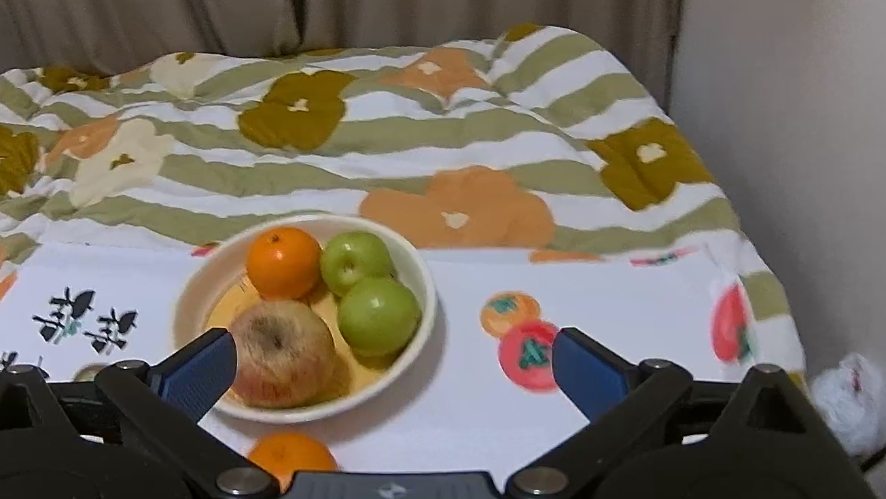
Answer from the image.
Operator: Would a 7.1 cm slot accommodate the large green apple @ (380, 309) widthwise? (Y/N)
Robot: Y.
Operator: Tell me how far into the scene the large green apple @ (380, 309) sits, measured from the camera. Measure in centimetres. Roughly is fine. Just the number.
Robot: 33
